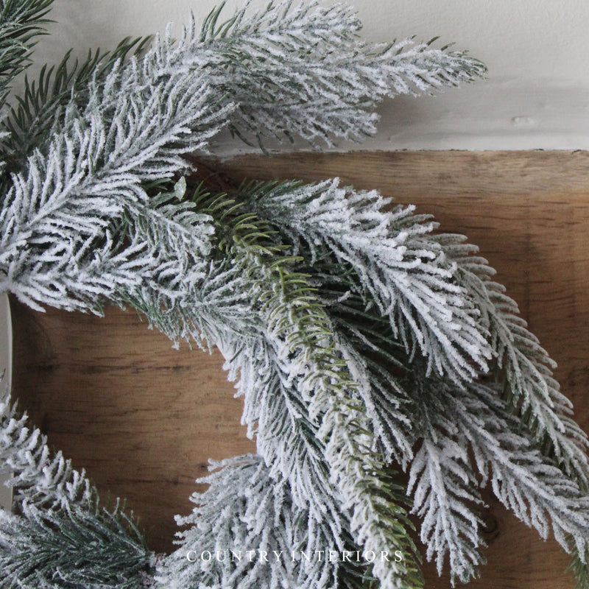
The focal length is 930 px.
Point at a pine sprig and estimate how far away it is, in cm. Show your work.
Pixel: (383, 265)
Edge pixels: (260, 183), (487, 358)
Size in pixels = √((487 - 260)² + (358 - 183)²) = 287 px
Actual size ≈ 14.0 cm
Distance = focal length × actual size / size in pixels = 930 × 14.0 / 287 = 45.4 cm
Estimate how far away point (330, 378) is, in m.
0.39
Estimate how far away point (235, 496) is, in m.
0.48
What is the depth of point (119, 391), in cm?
53.9
